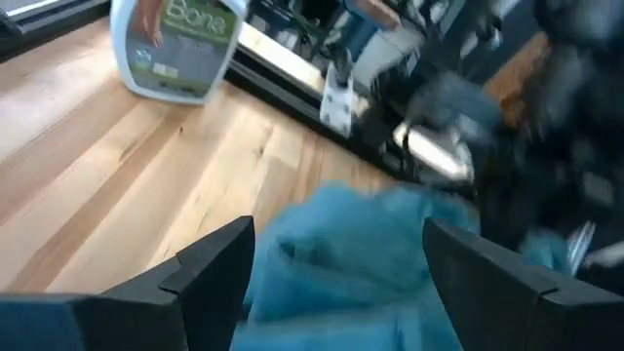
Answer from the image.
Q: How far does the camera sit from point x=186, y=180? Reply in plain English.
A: 293 mm, roughly.
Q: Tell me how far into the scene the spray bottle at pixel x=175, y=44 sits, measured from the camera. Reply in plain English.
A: Its depth is about 291 mm.
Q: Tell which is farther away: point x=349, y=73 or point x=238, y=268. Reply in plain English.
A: Point x=349, y=73, by depth.
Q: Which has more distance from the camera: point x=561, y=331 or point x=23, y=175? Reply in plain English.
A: Point x=23, y=175 lies farther out.
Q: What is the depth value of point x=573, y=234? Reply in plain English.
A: The camera is 189 mm from point x=573, y=234.
